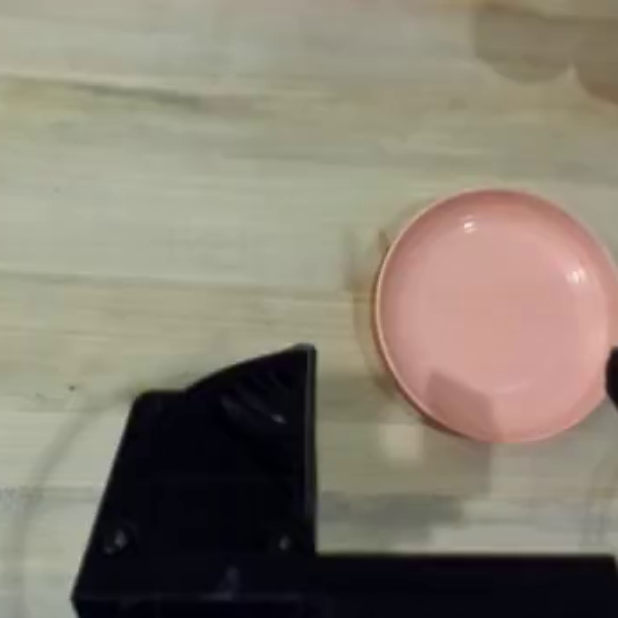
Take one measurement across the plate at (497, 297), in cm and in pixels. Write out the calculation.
Physical size ~ 17.5 cm
Opposite edges: (452, 430), (544, 201)
Size in the image = sqrt((544 - 452)**2 + (430 - 201)**2) = 247 px
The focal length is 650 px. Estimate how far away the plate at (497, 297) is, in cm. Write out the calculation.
Depth = focal length * physical size / size in the image = 650 * 17.5 / 247 = 46.1 cm
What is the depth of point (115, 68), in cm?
46.1
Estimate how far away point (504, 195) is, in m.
0.456
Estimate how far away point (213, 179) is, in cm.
45.5
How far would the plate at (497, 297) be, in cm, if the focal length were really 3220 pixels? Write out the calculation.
Depth = focal length * physical size / size in the image = 3220 * 17.5 / 247 = 228.1 cm
